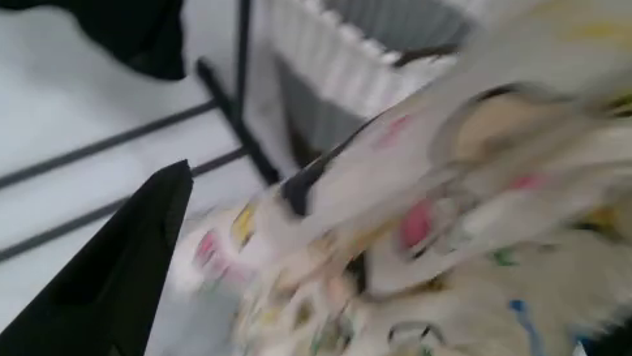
In terms of depth, which comes first from the camera: the point at (x=437, y=20) or the point at (x=305, y=52)?
the point at (x=305, y=52)

How far away from the viewer does the point at (x=220, y=132) sit?
95.5 centimeters

Estimate the distance from the camera to the point at (x=24, y=111).
87.9 centimeters

Need depth of the point at (x=205, y=140) from the camera.
93.7 centimeters

Distance of the point at (x=24, y=111) relative to the point at (x=220, y=132)?
40.4 centimeters

Find out if the point at (x=12, y=42) is farther than 60 centimeters from the camera
Write 1 for yes and 0 for no.
1

